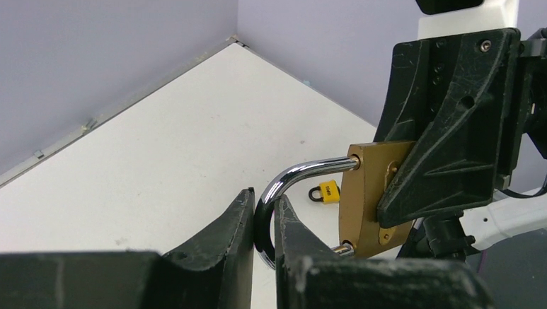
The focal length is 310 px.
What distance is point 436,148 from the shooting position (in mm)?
161

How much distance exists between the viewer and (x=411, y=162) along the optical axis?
0.163 meters

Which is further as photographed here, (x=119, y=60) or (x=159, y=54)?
(x=159, y=54)

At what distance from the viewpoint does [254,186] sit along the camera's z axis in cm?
67.6

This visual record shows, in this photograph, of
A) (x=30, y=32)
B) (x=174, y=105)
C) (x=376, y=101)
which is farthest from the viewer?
(x=376, y=101)

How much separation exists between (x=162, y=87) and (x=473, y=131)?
30.74 inches

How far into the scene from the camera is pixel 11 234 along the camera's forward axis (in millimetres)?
553

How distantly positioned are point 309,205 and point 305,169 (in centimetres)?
54.3

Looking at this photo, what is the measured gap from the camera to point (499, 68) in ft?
0.535

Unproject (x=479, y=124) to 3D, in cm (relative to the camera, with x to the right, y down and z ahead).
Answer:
(11.7, -1.7, 17.2)

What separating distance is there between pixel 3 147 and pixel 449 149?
76.6 cm

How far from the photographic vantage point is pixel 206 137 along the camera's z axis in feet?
2.421

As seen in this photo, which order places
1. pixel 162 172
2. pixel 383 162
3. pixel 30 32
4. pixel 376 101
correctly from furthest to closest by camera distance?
pixel 376 101 > pixel 162 172 > pixel 30 32 > pixel 383 162

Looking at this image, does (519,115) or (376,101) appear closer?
(519,115)

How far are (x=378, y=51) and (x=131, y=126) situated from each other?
0.622 m

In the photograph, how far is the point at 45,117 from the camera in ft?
2.093

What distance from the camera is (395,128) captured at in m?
0.190

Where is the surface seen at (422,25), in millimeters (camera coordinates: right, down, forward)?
(104, -90, 213)

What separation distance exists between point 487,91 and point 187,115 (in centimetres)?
69.0

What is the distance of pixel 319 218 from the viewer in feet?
2.133

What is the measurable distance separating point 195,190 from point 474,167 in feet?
1.835

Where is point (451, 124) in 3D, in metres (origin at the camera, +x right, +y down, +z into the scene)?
(0.095, -0.016, 0.162)
